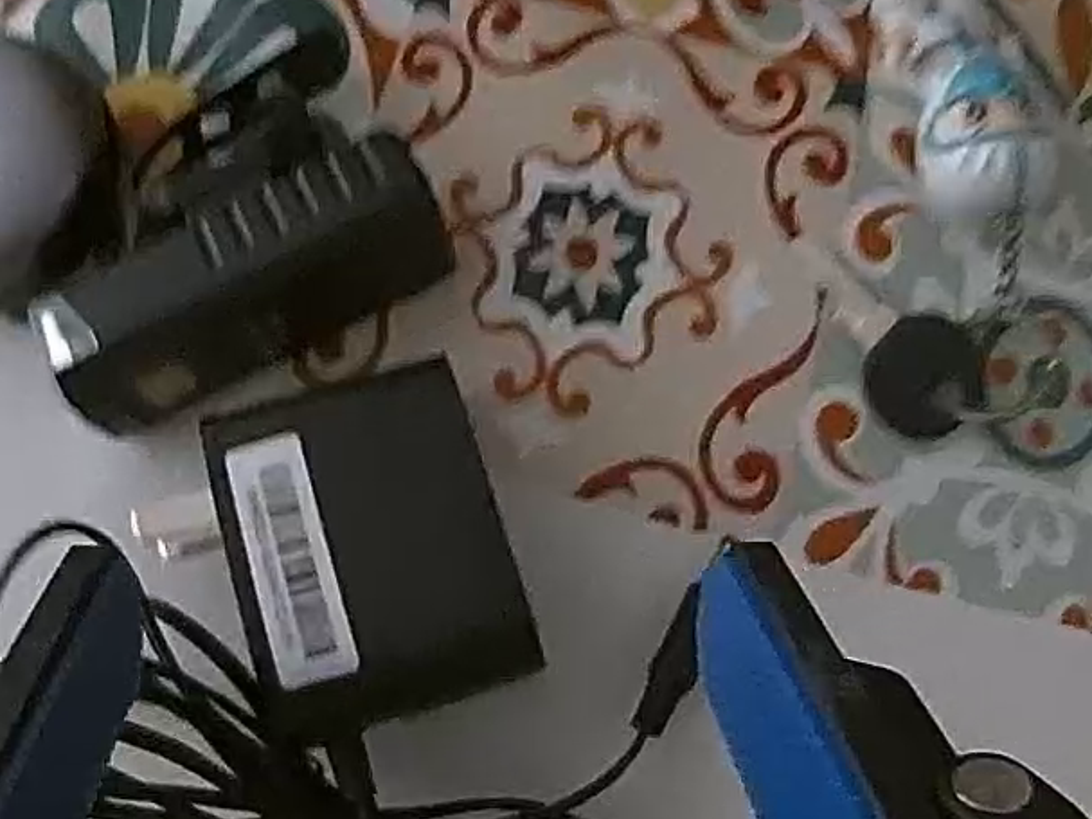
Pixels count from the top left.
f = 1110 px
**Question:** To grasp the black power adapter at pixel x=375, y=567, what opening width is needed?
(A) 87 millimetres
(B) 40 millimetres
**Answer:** B

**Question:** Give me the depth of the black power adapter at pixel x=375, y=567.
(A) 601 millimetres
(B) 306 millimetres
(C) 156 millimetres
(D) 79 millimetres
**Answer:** C

